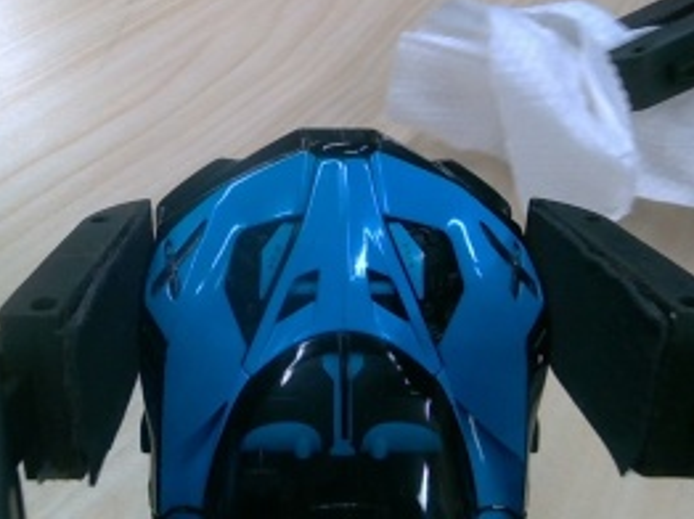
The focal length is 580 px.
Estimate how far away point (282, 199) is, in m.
0.084
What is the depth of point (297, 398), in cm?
7.1
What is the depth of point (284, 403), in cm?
7.1
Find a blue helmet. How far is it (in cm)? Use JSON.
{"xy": [343, 313], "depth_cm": 7.5}
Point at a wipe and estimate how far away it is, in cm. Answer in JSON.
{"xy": [507, 86], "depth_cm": 18.4}
